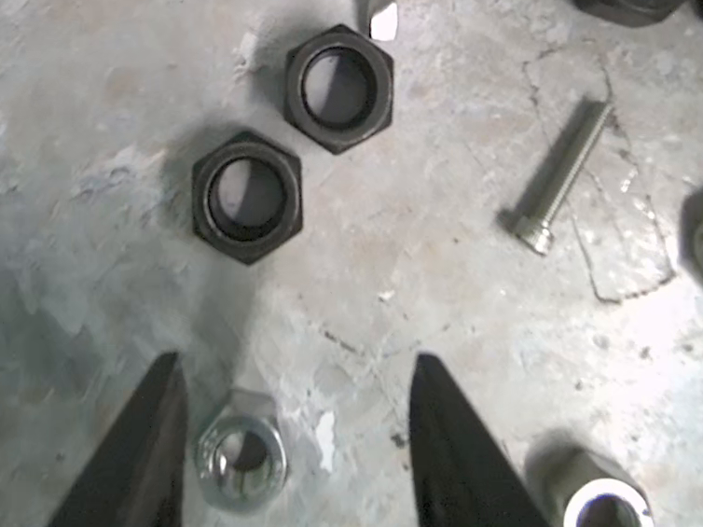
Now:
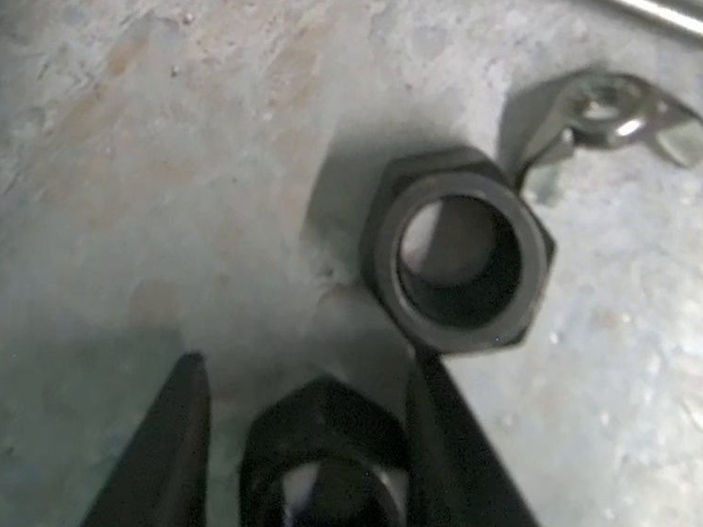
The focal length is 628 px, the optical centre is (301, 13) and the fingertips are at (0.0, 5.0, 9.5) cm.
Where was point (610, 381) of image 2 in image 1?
[422, 131]
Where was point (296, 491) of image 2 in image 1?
[228, 182]
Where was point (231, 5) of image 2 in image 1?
out of view
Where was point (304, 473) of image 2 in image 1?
[230, 169]
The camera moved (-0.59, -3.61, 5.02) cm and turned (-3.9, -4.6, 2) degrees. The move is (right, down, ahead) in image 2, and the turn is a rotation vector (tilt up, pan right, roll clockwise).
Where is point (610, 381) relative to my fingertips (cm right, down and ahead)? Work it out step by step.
Match in image 1: (422, 131)
Lens distortion: small
Without the rotation = (422, 131) rotated by (3.9, 4.6, -2) degrees = (477, 84)
Disparity in y = 84 - 381 = -297 px
Pixels from centre = 84 - 13 = 71 px
Depth = (focal length · move down - pixels from centre · move ahead) / disparity = (628 · (-3.61) - 71 · 5.02) / (-297) = (-2267.08 - 356.42) / (-297) = -2623.5 / (-297) = 8.8 cm
Right of the camera ≈ 4.4 cm
Down from the camera ≈ 4.9 cm
Offset = (right, down, depth) - fingertips = (4.4, 4.9, 8.8) - (0.0, 5.0, 9.5) = (4.4, -0.1, -0.7) cm
Is that point where the fingertips would close? maybe
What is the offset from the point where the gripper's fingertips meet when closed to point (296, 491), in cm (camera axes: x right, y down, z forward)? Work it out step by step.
Match in image 1: (228, 182)
Lens distortion: small
Without the rotation = (228, 182) rotated by (3.9, 4.6, -2) degrees = (285, 138)
Disparity in y = 138 - 491 = -353 px
Pixels from centre = 138 - 13 = 125 px
Depth = (focal length · move down - pixels from centre · move ahead) / disparity = (628 · (-3.61) - 125 · 5.02) / (-353) = (-2267.08 - 627.5) / (-353) = -2894.58 / (-353) = 8.2 cm
Right of the camera ≈ -0.1 cm
Down from the camera ≈ 5.9 cm
Offset = (right, down, depth) - fingertips = (-0.1, 5.9, 8.2) - (0.0, 5.0, 9.5) = (-0.1, 0.9, -1.3) cm
Is that point where the fingertips would close? yes
